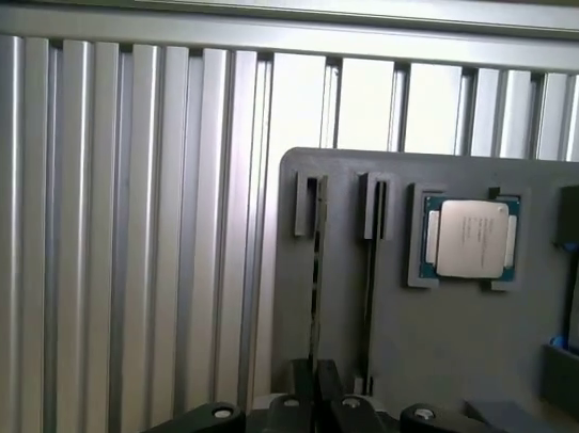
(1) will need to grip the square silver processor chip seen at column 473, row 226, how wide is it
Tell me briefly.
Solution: About 3.8 cm, judging by the image.
